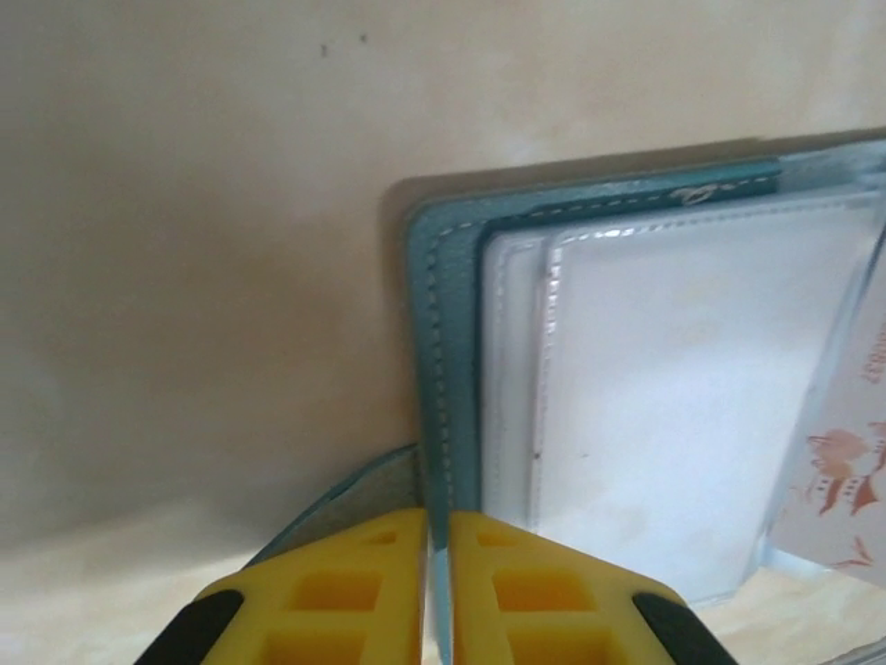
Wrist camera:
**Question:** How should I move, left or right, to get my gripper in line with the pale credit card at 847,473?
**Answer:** The pale credit card at 847,473? right.

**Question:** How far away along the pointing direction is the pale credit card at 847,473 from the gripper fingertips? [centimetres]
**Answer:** Looks like 1.7 centimetres.

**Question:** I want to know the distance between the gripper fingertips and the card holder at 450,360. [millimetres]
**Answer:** The fingertips are 33 millimetres from the card holder at 450,360.

